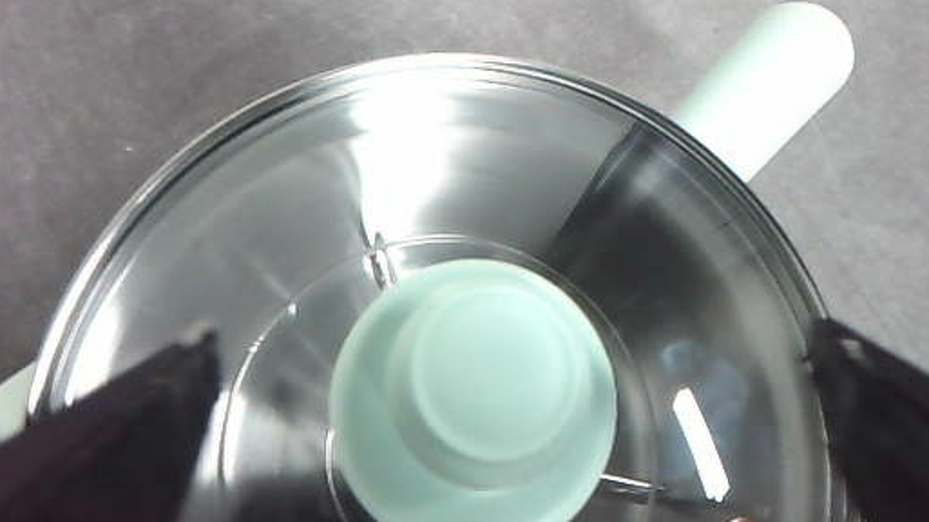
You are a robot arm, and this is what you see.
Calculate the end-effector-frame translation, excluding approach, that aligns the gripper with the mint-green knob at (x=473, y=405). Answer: left by 7 mm, down by 5 mm
